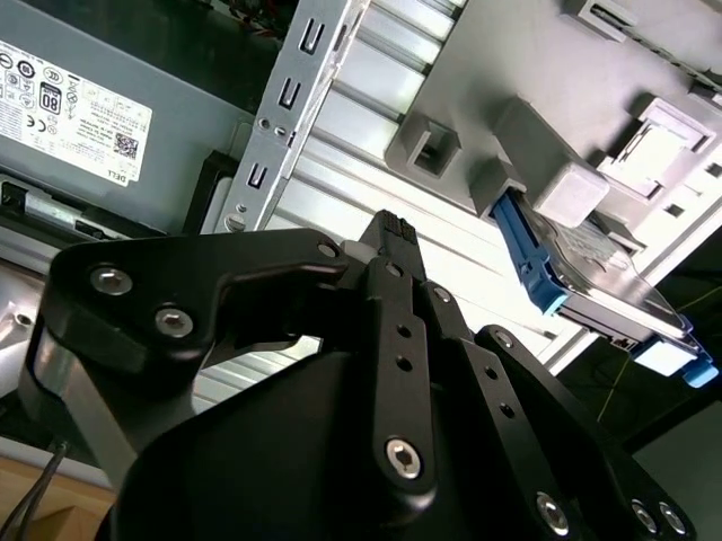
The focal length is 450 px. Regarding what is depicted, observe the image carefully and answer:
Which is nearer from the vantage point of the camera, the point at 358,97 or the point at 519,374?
the point at 519,374

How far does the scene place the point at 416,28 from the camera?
0.307m

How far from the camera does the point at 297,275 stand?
10.3 centimetres

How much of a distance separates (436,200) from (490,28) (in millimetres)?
133

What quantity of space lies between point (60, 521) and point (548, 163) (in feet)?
3.758

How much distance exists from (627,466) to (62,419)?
0.108 metres

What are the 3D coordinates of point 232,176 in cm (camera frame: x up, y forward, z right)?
(4.0, 19.4, -5.5)

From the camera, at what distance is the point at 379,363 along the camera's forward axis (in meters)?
0.081

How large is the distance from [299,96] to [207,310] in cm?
11.8

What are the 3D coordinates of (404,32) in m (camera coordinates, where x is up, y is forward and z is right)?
(0.165, 0.309, 0.031)

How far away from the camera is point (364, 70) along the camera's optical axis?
12.77 inches

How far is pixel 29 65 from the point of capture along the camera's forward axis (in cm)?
18.4

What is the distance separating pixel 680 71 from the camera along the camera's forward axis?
305 mm

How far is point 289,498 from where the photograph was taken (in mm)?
60

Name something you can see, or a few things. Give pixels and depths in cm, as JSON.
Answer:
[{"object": "disk", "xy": [615, 299], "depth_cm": 24.2}, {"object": "grey holder", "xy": [509, 67], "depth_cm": 31.3}]

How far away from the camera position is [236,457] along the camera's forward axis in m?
0.061

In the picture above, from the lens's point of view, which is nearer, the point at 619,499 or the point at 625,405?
the point at 619,499

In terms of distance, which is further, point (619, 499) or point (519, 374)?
point (519, 374)
